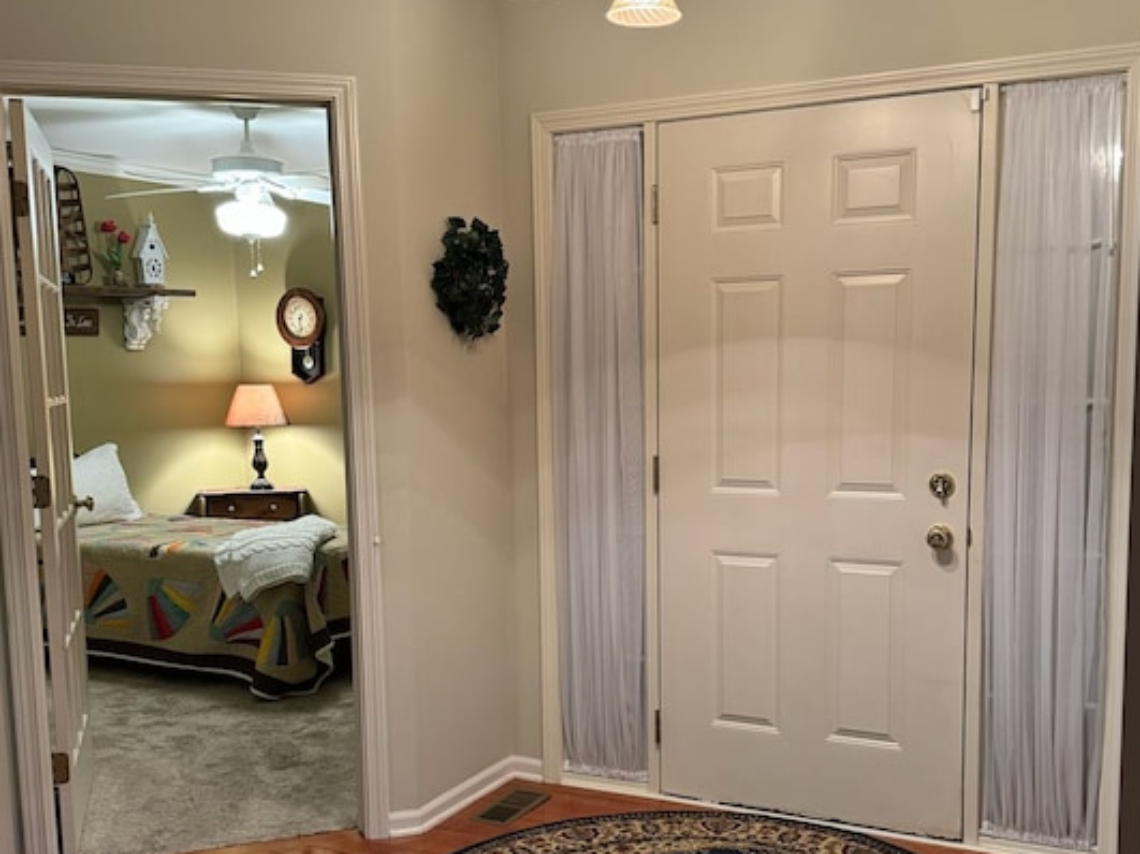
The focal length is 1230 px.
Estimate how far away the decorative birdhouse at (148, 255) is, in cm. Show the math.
Edges: (151, 216), (151, 287)
True size ≈ 40.4 cm
Size in the image = 287 - 216 = 71 px
Distance = focal length * true size / size in the image = 1230 * 40.4 / 71 = 699.9 cm
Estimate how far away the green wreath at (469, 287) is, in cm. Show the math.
Edges: (474, 218), (464, 341)
True size ≈ 37.8 cm
Size in the image = sqrt((474 - 464)^2 + (341 - 218)^2) = 123 px
Distance = focal length * true size / size in the image = 1230 * 37.8 / 123 = 378.0 cm
